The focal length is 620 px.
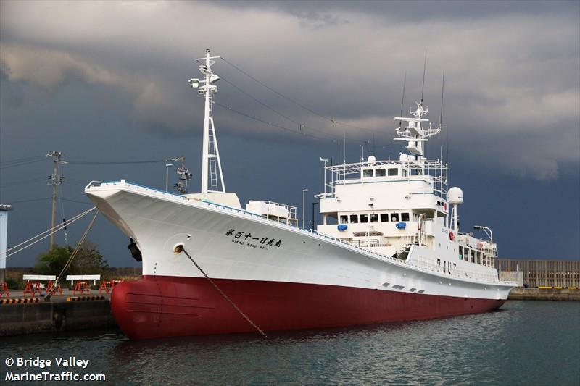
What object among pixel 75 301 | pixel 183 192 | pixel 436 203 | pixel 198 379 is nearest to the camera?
pixel 198 379

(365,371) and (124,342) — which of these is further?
(124,342)

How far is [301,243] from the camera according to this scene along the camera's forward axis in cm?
2367

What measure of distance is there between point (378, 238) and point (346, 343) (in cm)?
985

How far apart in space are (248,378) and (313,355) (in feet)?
11.7

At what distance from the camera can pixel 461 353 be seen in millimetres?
22125

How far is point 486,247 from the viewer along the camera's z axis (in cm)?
4503

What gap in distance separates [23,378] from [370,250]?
16030 mm

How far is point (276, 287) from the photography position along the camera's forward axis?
76.6 feet

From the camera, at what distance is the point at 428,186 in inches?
1363

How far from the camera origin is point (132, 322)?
2070 cm

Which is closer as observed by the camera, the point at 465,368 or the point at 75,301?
the point at 465,368

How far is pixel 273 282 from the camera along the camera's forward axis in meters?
23.3

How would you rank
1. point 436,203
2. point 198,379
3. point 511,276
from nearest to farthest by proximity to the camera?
point 198,379 → point 436,203 → point 511,276

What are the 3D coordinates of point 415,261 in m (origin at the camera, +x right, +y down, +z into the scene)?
(6.22, 3.39, 30.62)

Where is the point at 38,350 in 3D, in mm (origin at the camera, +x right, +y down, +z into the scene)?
(-8411, 5277, 20562)

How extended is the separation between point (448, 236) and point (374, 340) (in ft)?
47.4

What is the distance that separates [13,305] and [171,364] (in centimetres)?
951

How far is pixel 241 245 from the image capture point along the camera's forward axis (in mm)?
22203

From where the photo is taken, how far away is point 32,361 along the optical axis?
18656mm

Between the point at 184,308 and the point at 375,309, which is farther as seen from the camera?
the point at 375,309

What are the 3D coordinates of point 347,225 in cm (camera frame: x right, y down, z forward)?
(306, 173, 3266)

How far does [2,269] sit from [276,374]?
26887mm
